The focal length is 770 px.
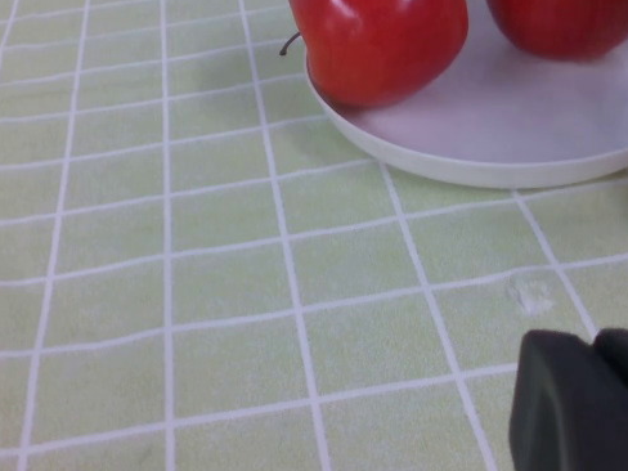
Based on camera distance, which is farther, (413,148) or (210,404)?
(413,148)

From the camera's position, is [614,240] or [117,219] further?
[117,219]

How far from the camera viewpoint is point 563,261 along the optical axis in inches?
11.45

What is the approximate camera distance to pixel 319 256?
1.000 feet

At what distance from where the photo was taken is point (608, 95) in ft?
1.173

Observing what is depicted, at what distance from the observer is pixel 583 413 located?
85 millimetres

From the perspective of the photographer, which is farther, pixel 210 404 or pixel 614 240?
pixel 614 240

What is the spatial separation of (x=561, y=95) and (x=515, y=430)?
10.80 inches

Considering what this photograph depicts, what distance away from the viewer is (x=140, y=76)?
0.416 meters

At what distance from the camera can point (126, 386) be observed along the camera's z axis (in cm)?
27.0

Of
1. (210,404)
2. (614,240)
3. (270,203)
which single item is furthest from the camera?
(270,203)

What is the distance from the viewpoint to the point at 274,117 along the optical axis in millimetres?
375

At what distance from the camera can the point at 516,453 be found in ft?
0.378

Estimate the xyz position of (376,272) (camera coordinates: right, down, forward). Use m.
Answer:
(0.024, 0.014, 0.296)

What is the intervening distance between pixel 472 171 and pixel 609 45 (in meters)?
0.101

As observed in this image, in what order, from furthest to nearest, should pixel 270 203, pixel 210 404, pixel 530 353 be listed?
pixel 270 203, pixel 210 404, pixel 530 353

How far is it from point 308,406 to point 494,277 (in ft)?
0.280

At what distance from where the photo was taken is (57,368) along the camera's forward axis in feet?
0.913

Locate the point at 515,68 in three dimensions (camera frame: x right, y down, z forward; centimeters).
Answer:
(9.7, -8.0, 38.0)

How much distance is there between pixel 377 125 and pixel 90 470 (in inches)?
7.69

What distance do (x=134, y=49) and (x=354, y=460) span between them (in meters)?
0.286

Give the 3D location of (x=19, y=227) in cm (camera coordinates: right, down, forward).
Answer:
(-12.9, -0.4, 33.6)

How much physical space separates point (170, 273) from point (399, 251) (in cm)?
9.1
